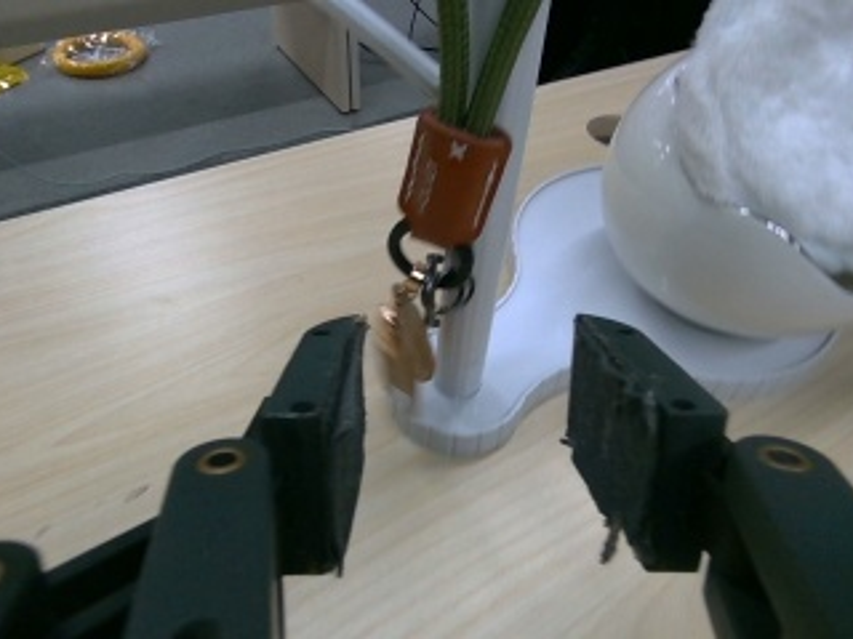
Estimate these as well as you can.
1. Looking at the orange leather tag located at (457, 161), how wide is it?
2.4 centimetres
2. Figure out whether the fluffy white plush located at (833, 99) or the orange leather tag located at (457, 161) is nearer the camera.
The orange leather tag
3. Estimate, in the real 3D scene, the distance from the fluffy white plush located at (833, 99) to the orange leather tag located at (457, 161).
15.5 centimetres
